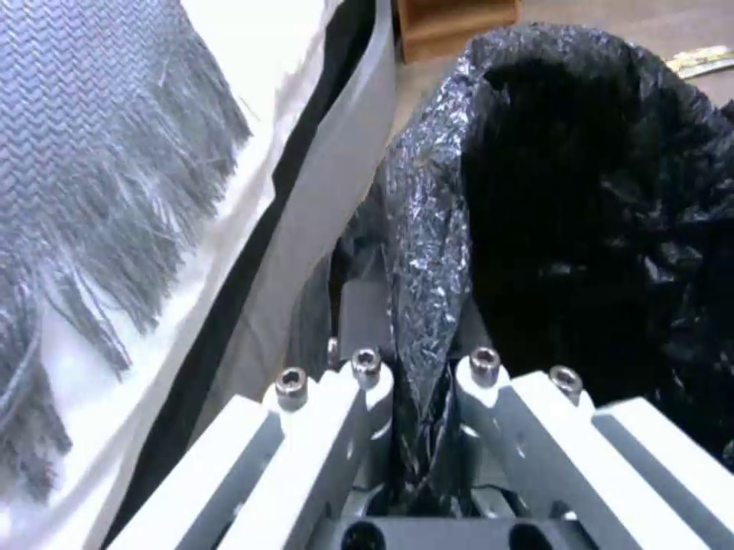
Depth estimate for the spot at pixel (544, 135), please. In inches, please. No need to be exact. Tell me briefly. Somewhere near 6 in.
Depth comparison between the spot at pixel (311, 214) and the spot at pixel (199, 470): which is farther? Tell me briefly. The farther one is the spot at pixel (311, 214).
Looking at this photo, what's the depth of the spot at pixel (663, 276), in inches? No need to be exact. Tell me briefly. Depth: 7 in.
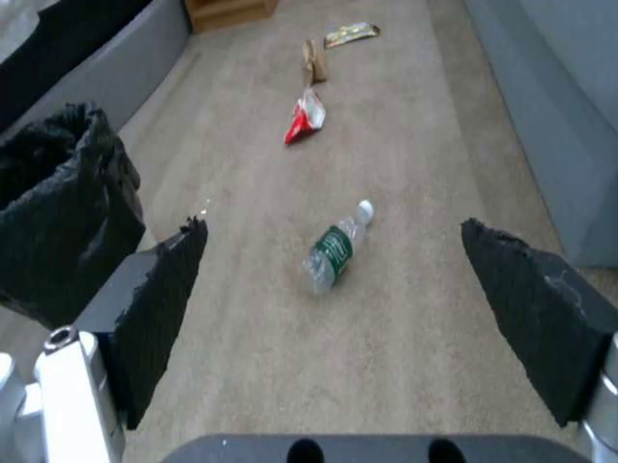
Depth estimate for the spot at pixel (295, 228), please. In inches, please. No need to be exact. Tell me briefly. Somewhere near 26 in.
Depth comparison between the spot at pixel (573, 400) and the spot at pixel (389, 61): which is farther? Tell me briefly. The farther one is the spot at pixel (389, 61).
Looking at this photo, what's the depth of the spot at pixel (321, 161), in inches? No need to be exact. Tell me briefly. Depth: 31 in.
